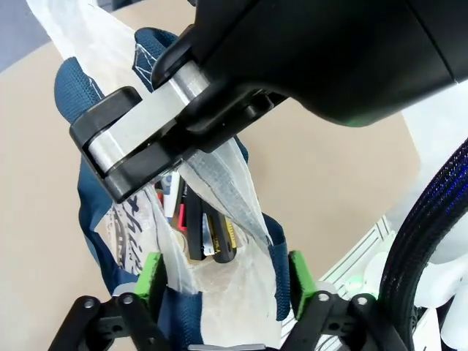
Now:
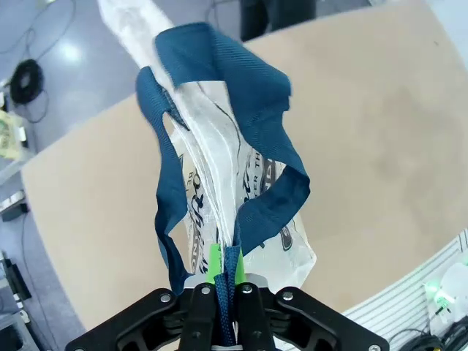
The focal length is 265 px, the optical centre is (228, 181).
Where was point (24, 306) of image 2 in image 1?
out of view
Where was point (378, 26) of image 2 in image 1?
out of view
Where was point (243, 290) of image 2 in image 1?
on the gripper
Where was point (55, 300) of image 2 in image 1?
out of view
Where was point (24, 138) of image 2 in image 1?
out of view
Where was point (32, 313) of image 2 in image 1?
out of view
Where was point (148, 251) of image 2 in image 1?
out of view
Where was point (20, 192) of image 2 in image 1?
out of view
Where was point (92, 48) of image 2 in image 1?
out of view
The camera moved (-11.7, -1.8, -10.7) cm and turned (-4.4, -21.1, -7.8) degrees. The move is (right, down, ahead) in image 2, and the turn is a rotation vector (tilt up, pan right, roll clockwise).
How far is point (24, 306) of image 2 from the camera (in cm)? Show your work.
In image 1: out of view, so can't triangulate
Estimated depth ≈ 155.5 cm
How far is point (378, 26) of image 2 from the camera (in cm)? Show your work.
In image 1: out of view, so can't triangulate
Estimated depth ≈ 48.6 cm
